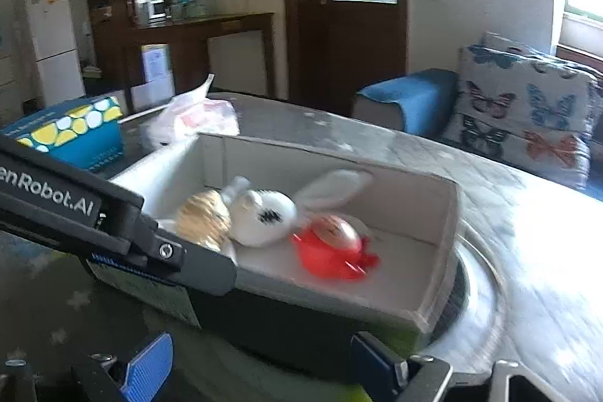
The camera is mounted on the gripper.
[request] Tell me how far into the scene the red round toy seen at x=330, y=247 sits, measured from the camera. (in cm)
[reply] roughly 28.8 cm
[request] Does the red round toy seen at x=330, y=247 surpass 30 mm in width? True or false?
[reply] true
